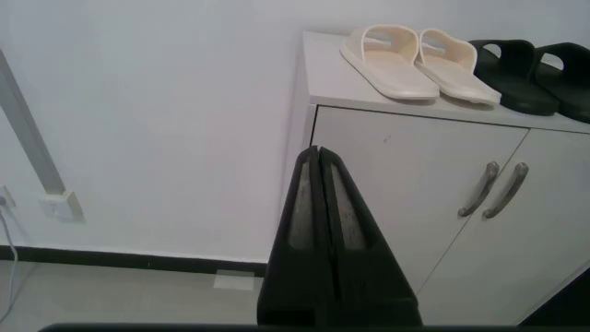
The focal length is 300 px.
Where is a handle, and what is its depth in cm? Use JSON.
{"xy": [521, 169], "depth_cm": 39.8}
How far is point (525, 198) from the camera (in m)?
0.44
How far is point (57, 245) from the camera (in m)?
0.92
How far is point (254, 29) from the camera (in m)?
0.58
